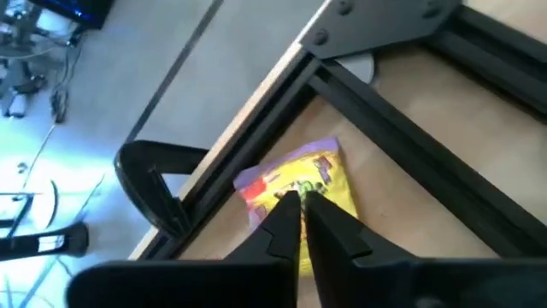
<question>How far to the side of the end effector does the dark frame rail at (402,128) lie? Report lengths in centimetres.</question>
<answer>My estimate is 5.4 cm to the right.</answer>
<question>What's the distance to the yellow candy packet at (301,178) from the camera position? Report lengths in centimetres.</question>
<answer>It's 18.0 cm away.</answer>
<question>Is the yellow candy packet at (301,178) within 0.9 cm of the gripper's line of approach? Answer yes or no.</question>
<answer>no</answer>
